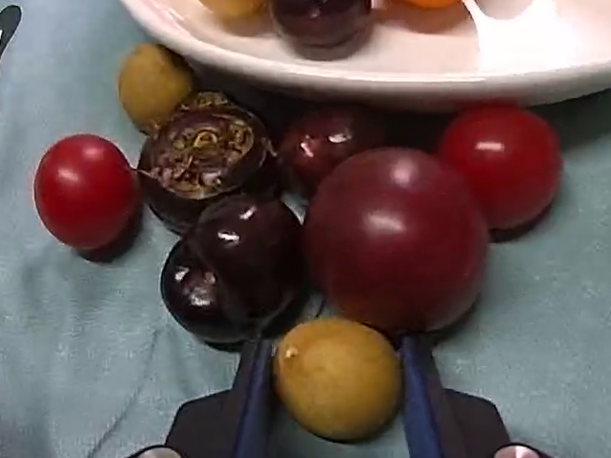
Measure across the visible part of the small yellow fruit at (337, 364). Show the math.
Real size ≈ 2.6 cm
Edge pixels: (337, 316), (337, 442)
Size in pixels = 442 - 316 = 126 px
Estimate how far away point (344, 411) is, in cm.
10.9
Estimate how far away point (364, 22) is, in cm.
17.8
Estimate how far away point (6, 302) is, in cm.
15.3
